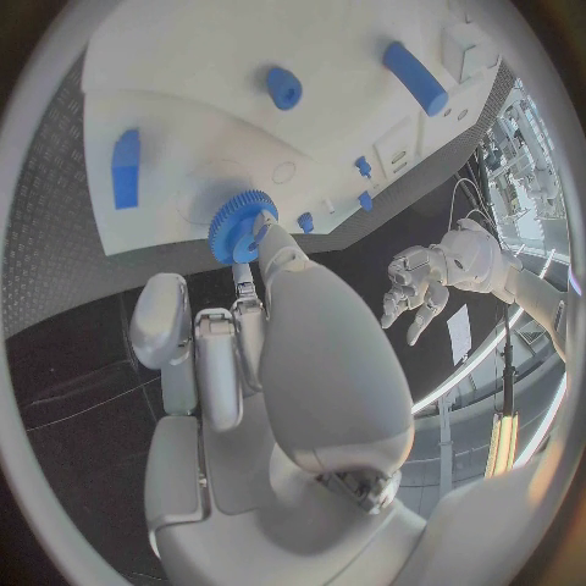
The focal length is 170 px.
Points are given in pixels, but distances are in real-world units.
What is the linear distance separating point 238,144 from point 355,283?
1006 millimetres

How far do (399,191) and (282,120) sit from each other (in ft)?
1.261

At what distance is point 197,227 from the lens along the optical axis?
0.141 metres

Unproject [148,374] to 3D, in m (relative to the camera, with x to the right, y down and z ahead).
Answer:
(-0.551, 0.260, 0.483)

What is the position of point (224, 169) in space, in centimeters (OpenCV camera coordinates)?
(-4.6, -7.1, 10.1)

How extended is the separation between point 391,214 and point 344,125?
0.525m

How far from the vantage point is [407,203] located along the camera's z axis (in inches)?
18.37

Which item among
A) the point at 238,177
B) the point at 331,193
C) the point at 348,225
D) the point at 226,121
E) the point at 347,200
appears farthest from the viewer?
the point at 348,225

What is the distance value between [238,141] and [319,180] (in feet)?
0.364

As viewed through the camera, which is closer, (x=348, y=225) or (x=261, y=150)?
(x=261, y=150)

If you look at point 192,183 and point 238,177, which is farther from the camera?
point 238,177

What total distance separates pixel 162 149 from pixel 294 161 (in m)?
0.105

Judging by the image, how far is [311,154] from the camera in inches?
5.00

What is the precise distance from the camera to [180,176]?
8.5cm

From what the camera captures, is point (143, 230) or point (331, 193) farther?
point (331, 193)

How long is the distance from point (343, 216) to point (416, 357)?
1.073 m

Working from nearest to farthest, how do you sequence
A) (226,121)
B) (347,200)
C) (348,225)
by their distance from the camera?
(226,121) < (347,200) < (348,225)

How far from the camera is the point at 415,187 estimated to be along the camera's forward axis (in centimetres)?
34.2

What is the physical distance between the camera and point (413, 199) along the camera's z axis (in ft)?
1.501

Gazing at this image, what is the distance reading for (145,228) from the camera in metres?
0.100

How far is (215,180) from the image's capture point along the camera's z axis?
0.348 feet

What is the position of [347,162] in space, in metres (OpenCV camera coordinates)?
(0.069, -0.119, 0.160)

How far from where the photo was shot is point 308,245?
1.299 ft
